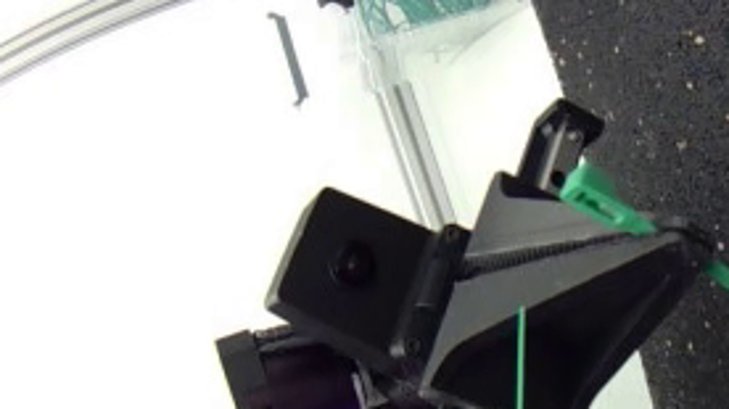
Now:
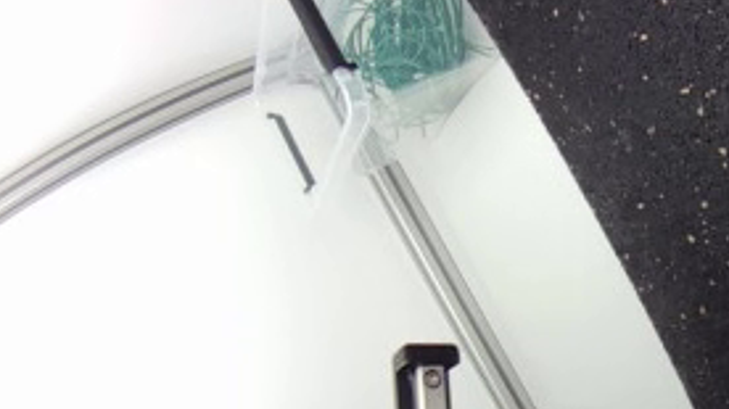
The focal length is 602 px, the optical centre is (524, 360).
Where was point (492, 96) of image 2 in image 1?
[516, 37]
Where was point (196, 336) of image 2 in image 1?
[164, 236]
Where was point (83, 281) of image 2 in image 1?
[55, 165]
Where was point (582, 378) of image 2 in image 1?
hidden
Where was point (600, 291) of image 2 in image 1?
hidden
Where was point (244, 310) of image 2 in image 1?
[217, 213]
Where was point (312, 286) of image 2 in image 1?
[293, 196]
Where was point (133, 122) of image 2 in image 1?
[128, 0]
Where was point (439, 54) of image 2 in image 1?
out of view
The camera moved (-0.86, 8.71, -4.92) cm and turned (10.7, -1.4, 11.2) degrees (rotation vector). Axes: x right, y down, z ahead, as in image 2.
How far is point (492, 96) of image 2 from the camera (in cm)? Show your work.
Match in image 1: (516, 37)
Lens distortion: too large to triangulate
Depth by eye: about 57.3 cm
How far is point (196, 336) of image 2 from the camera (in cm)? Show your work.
Match in image 1: (164, 236)
Lens distortion: too large to triangulate
Depth by eye: about 71.8 cm
